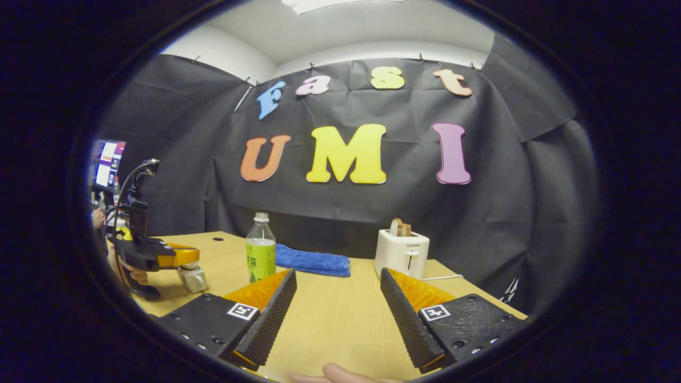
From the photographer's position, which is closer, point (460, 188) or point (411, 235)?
point (411, 235)

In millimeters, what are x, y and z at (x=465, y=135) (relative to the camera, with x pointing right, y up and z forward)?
(549, 301, 564)

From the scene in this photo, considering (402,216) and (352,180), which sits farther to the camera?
(352,180)

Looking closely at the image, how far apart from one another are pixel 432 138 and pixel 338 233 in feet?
2.019

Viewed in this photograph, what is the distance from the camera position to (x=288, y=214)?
2.532 ft

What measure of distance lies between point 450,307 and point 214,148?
153.9 cm

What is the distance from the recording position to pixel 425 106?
2.172ft

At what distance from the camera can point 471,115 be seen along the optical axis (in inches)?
21.98

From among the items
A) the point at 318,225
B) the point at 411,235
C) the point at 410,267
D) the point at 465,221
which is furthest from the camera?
the point at 318,225

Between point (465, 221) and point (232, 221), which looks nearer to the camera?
point (465, 221)

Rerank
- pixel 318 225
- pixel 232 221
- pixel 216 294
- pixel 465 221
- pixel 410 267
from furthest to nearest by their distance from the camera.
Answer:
pixel 232 221 → pixel 318 225 → pixel 465 221 → pixel 410 267 → pixel 216 294

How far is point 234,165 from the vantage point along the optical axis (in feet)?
3.177

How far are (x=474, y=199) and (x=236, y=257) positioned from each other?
0.953 metres

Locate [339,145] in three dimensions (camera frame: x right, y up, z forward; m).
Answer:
(-0.012, 0.265, 0.764)

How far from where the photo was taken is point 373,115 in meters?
0.746

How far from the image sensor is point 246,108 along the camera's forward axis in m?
1.101

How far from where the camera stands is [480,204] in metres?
0.522

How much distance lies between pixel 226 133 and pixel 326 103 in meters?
0.911

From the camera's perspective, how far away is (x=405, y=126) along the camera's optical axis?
2.227 ft

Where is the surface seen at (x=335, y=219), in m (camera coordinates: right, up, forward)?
(-0.024, -0.112, 0.702)

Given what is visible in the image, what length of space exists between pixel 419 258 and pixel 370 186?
0.389 meters

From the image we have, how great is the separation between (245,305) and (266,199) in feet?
2.752

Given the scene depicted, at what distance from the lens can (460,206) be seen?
55.6 cm
